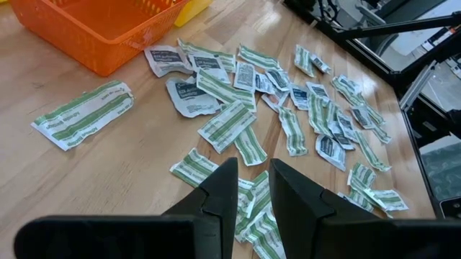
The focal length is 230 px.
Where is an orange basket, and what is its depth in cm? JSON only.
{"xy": [91, 39], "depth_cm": 18.7}
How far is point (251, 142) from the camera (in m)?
0.281
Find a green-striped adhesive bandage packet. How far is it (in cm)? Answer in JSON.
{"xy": [77, 119], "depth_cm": 19.9}
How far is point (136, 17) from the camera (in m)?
0.305
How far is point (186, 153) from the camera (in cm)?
23.2
